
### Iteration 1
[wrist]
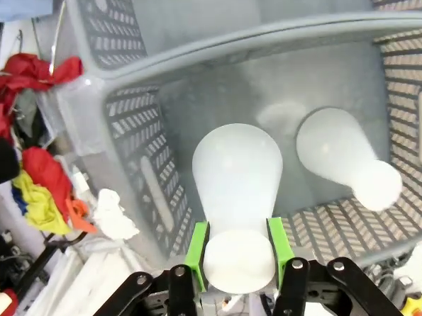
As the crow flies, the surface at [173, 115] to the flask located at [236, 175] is 148 millimeters.

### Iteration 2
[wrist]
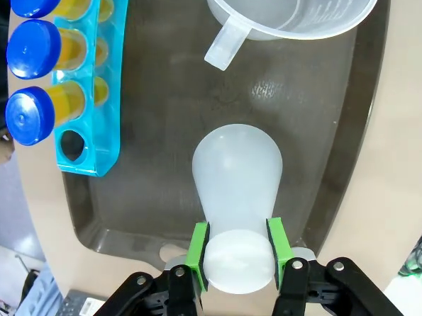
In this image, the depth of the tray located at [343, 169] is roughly 233 millimeters.
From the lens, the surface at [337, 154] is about 237 millimeters away.
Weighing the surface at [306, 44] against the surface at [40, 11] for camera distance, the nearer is the surface at [40, 11].
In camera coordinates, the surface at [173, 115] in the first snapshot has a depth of 299 millimeters.

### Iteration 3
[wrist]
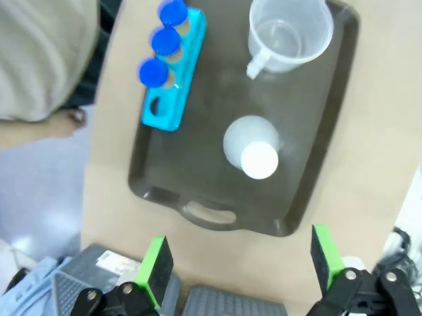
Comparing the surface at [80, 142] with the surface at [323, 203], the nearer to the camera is the surface at [323, 203].

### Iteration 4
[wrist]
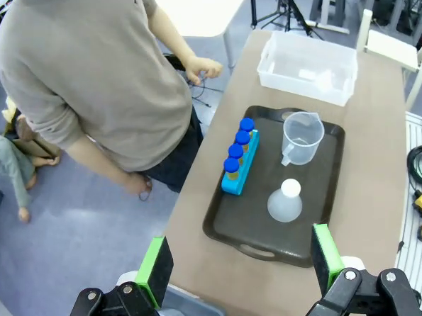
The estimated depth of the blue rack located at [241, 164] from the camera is 616 millimeters.
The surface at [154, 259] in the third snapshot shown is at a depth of 113 millimeters.
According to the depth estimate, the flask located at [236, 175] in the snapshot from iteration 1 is 179 millimeters from the camera.
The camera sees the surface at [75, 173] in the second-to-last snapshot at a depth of 1452 millimeters.
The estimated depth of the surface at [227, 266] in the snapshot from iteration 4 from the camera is 576 millimeters.
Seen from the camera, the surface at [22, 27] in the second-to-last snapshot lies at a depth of 267 millimeters.
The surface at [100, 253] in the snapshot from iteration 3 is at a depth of 436 millimeters.
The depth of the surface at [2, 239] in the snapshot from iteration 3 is 1672 millimeters.
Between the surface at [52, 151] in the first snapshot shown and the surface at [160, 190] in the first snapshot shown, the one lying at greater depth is the surface at [52, 151] in the first snapshot shown.
